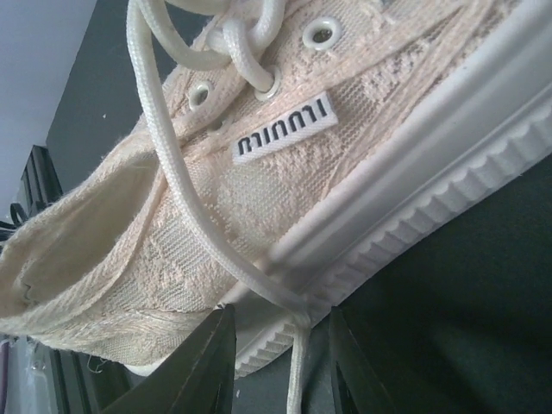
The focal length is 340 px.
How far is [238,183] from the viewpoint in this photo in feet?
0.294

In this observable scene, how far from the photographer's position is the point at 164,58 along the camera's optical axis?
26.1 centimetres

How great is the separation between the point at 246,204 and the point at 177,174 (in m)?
0.019

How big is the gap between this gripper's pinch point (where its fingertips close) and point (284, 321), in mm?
10

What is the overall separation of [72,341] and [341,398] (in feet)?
0.284

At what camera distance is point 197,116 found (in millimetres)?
96

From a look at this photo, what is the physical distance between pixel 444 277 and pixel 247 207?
59 millimetres

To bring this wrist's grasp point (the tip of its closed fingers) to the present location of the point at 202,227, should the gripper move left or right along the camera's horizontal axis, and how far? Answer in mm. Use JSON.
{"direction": "left", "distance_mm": 19}

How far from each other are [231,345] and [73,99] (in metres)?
0.511

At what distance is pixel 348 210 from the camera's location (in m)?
0.082

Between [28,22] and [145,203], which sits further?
[28,22]

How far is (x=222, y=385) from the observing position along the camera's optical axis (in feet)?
0.256

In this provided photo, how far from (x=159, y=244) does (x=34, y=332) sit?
5.3 cm

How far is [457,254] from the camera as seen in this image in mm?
93

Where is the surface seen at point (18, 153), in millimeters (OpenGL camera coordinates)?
(-455, 97, -597)

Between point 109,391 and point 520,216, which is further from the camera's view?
point 109,391

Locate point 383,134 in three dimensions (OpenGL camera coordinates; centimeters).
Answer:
(2.4, 1.6, -7.4)

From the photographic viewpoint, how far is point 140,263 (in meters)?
0.099

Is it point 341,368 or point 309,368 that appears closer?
point 341,368

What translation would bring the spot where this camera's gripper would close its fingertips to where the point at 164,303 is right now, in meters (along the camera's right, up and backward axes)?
(-0.035, 0.005, -0.006)

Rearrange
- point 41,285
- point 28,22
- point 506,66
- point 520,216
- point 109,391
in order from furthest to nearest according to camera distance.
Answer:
1. point 28,22
2. point 109,391
3. point 41,285
4. point 520,216
5. point 506,66

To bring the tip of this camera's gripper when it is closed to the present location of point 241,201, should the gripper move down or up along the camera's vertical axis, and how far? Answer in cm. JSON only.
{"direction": "up", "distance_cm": 3.5}

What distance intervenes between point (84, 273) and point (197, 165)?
56 millimetres

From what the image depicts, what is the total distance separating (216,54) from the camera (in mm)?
88

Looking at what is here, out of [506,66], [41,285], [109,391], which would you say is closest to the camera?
[506,66]

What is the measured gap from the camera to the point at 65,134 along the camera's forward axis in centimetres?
46.3

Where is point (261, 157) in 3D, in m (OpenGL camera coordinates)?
(-0.003, 0.013, -0.086)
